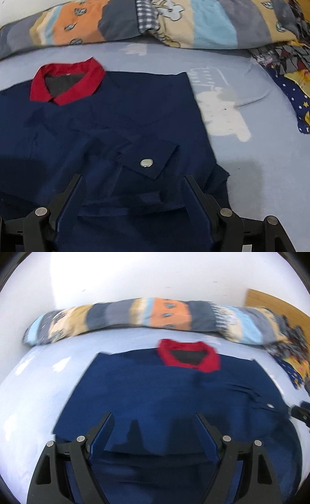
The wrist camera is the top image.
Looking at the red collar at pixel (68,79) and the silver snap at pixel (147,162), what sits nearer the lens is the silver snap.
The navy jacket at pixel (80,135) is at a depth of 25.7cm.
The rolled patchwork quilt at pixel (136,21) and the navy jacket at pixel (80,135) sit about 36.3cm from each other.
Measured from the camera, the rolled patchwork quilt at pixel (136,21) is 42.4cm away.
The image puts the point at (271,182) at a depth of 22.8cm.
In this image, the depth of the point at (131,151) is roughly 24.3cm.
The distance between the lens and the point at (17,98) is 30.8cm.
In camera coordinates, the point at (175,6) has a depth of 45.0cm.
